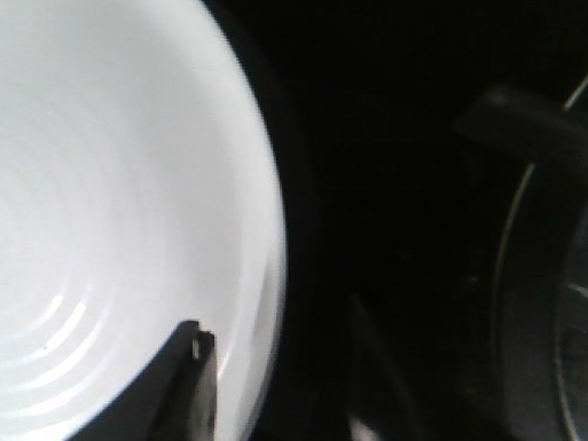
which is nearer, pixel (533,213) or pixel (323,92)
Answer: pixel (533,213)
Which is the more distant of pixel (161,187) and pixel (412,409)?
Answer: pixel (161,187)
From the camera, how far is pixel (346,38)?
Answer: roughly 145 mm
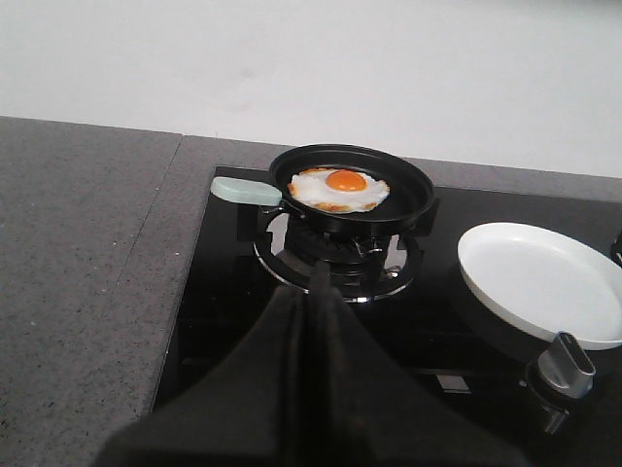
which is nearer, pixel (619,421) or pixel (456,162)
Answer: pixel (619,421)
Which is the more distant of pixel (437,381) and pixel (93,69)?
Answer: pixel (93,69)
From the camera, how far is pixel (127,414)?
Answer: roughly 329 mm
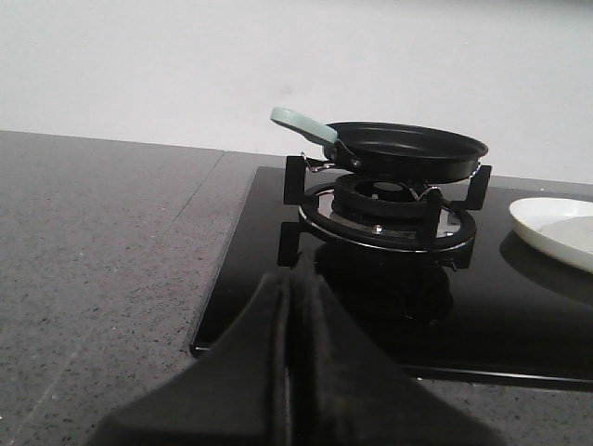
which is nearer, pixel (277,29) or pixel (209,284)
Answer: pixel (209,284)
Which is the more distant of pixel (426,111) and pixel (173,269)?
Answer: pixel (426,111)
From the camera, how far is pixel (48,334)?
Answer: roughly 265 mm
